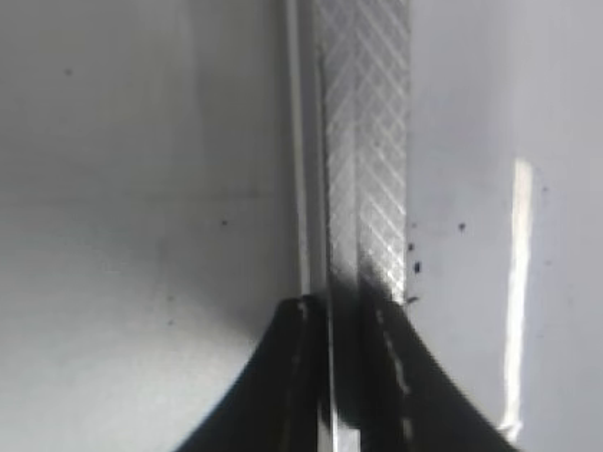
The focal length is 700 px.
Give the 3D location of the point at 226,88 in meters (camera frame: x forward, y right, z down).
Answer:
(0.108, -0.012, -0.021)

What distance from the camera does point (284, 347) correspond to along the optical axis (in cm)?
10.0

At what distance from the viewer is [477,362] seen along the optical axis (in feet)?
0.472

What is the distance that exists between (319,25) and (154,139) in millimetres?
31

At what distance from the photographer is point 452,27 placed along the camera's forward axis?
0.376 feet

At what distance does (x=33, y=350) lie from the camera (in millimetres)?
115

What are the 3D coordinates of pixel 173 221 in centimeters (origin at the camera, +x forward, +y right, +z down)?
(11.4, -2.1, -0.1)

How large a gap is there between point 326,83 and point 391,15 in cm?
1.4

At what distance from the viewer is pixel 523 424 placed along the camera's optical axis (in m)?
0.155

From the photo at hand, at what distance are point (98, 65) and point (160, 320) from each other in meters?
0.044

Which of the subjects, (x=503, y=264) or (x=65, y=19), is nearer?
(x=65, y=19)

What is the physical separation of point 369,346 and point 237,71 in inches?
1.80

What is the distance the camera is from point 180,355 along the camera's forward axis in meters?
0.124

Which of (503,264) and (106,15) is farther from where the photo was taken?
(503,264)

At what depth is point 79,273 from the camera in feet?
0.369

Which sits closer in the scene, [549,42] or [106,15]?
[106,15]

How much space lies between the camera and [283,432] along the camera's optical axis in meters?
0.081

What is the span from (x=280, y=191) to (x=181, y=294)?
0.078 ft

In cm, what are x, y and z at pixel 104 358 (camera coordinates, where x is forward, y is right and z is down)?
(12.0, -3.2, 2.2)

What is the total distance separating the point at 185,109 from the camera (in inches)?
4.23

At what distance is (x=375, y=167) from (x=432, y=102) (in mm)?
17
